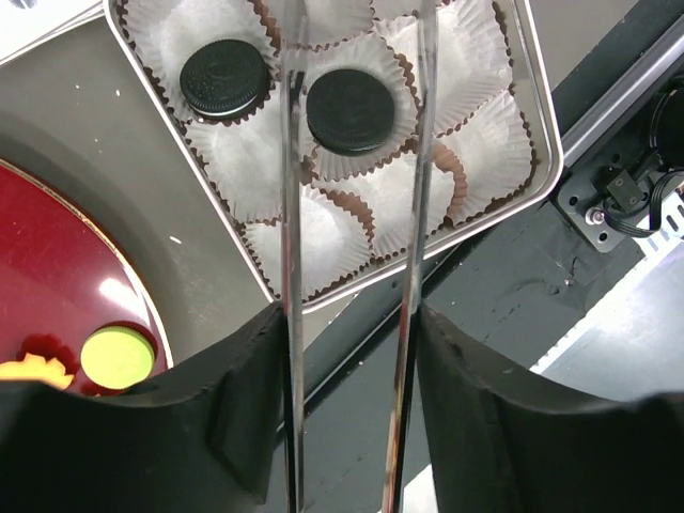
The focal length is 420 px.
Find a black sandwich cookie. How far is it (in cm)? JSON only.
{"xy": [224, 77], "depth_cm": 21.0}
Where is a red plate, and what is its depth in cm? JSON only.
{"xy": [67, 283], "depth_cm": 25.8}
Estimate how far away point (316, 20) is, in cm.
21.7
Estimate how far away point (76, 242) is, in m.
0.250
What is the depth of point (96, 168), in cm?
24.4
